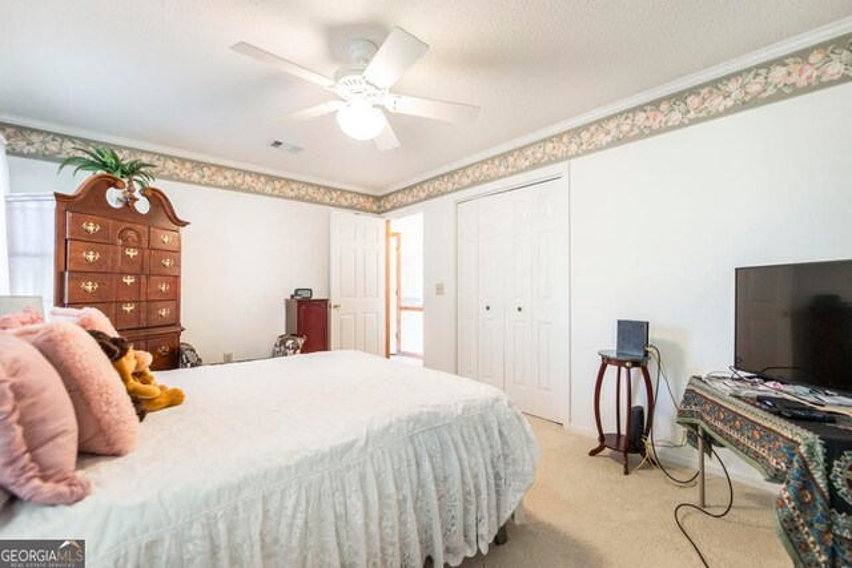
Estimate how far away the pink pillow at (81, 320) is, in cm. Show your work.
Endpoints: (48, 314), (117, 331)
Actual size ≈ 27.5 cm
Apparent size = √((117 − 48)² + (331 − 314)²) = 71 px
Focal length ≈ 360 px
Depth = focal length × actual size / apparent size = 360 × 27.5 / 71 = 139.4 cm
